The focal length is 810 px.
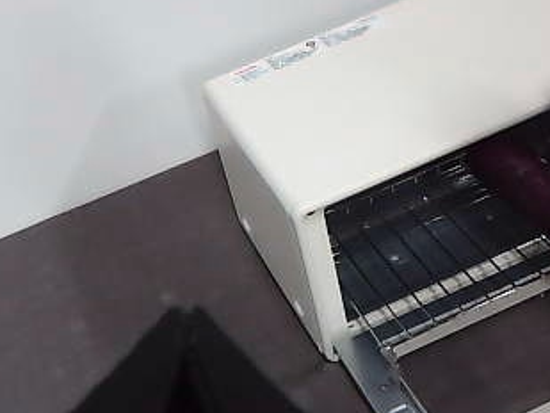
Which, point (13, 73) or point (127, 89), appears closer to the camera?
point (13, 73)

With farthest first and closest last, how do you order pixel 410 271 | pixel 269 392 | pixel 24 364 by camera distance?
pixel 24 364 → pixel 410 271 → pixel 269 392

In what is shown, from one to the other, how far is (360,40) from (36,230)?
452 millimetres

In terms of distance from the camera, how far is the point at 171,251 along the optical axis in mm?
863

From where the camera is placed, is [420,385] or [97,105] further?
[97,105]

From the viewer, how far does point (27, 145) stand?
0.885m

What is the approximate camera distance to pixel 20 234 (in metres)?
0.935

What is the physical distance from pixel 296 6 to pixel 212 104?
0.891 ft

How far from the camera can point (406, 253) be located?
74.9cm

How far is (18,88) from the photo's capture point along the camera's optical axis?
2.770 feet

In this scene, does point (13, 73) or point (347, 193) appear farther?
point (13, 73)

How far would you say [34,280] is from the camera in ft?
2.852

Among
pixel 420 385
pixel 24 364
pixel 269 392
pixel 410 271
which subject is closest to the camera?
pixel 269 392

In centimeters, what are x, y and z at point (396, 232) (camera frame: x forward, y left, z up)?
(77.1, -11.1, -2.4)

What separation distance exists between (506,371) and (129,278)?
14.91 inches

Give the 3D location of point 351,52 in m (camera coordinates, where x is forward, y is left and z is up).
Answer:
(0.703, -0.066, 0.133)

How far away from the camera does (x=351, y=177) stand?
1.927 feet

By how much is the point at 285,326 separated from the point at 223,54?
13.10 inches

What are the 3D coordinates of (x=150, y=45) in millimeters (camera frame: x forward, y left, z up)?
(876, 137, 178)

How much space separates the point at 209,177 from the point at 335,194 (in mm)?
384

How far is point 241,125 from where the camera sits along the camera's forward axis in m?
0.658

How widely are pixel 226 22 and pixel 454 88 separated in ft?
1.117

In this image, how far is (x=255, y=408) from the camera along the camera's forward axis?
95 millimetres
